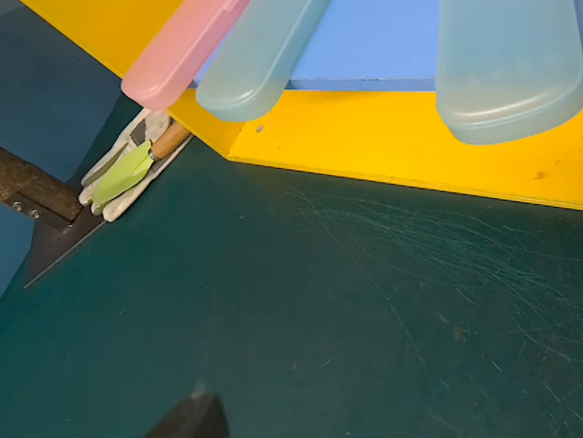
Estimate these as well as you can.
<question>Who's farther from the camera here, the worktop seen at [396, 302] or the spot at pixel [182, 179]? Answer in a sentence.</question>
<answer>The spot at pixel [182, 179] is the more distant one.</answer>
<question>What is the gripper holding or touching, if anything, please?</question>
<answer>Nothing that can be seen</answer>
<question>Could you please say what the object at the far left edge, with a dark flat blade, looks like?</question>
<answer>It looks like a scraper-type tool with a brown handle and a flat, dark metal blade.</answer>
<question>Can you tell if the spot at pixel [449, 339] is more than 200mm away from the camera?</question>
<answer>yep</answer>
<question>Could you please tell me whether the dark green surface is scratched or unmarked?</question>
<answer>It is scratched, with many fine light lines on it.</answer>
